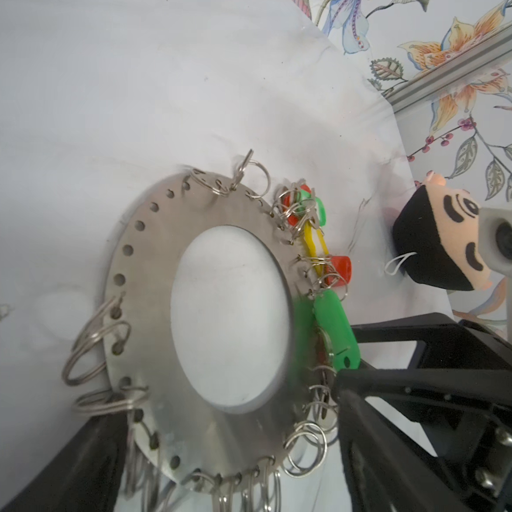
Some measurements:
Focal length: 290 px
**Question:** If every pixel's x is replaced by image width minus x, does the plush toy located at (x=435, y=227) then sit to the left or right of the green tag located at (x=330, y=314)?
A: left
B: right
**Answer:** A

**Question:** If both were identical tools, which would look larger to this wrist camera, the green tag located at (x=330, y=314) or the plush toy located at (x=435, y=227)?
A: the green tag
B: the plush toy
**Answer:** A

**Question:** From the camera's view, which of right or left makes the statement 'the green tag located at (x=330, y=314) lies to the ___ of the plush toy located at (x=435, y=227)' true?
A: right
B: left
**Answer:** B

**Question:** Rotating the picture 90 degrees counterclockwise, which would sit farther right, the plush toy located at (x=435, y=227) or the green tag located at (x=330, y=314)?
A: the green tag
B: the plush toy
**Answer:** A

